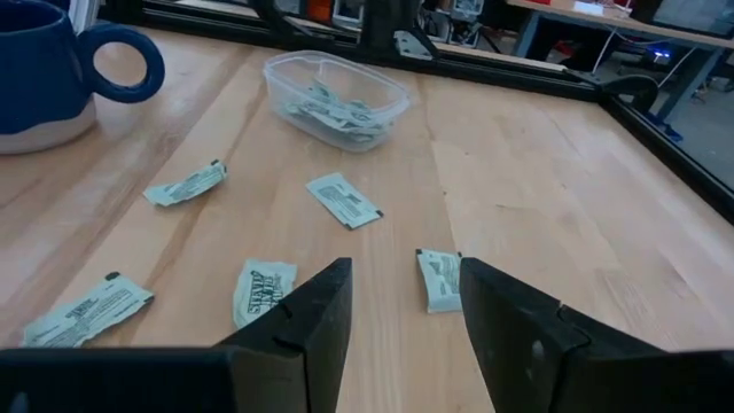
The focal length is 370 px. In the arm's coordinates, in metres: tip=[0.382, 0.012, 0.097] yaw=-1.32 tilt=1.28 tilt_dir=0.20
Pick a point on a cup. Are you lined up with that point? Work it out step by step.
Cup: pixel (52, 78)
Going straight down, the gripper lands: below the image
Gap right in the image ≈ -0.238 m
Gap up in the image ≈ 0.195 m
Image right, in the arm's axes = (cos(yaw), sin(yaw)) = (cos(-1.32), sin(-1.32)) = (0.248, -0.969)
Image up, in the arm's axes = (-sin(yaw), cos(yaw)) = (0.969, 0.248)
Move = gap right * image right + gap up * image up = -0.238 * (0.248, -0.969) + 0.195 * (0.969, 0.248) = (0.130, 0.279) m
Target = tip + move = (0.382, 0.012) + (0.130, 0.279) = (0.512, 0.291) m
Length of the move = sqrt(0.130^2 + 0.279^2) = 0.308 m
Lined up (within 0.02 m)? 0.308 >= 0.02, so no
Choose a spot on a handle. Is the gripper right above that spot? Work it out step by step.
Handle: pixel (106, 33)
Going straight down, the gripper lands: below the image
Gap right in the image ≈ -0.221 m
Gap up in the image ≈ 0.243 m
Image right, in the arm's axes = (cos(yaw), sin(yaw)) = (cos(-1.32), sin(-1.32)) = (0.248, -0.969)
Image up, in the arm's axes = (-sin(yaw), cos(yaw)) = (0.969, 0.248)
Move = gap right * image right + gap up * image up = -0.221 * (0.248, -0.969) + 0.243 * (0.969, 0.248) = (0.181, 0.274) m
Target = tip + move = (0.382, 0.012) + (0.181, 0.274) = (0.563, 0.286) m
Length of the move = sqrt(0.181^2 + 0.274^2) = 0.328 m
Lined up (within 0.02 m)? 0.328 >= 0.02, so no
